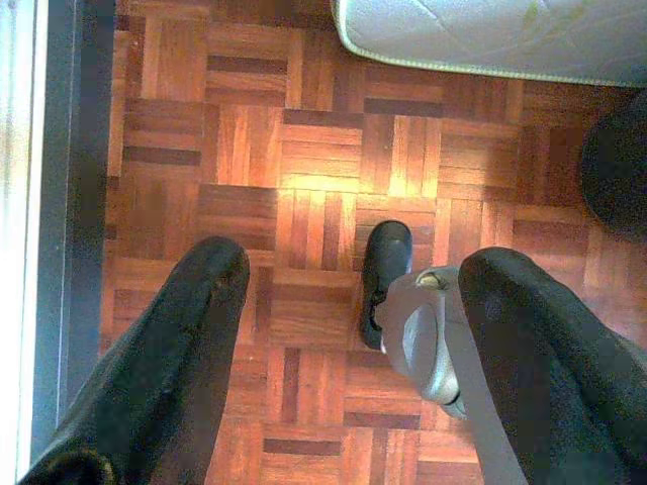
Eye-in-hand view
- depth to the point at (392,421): 661 mm
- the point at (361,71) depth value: 631 mm
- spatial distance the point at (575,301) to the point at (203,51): 677 mm
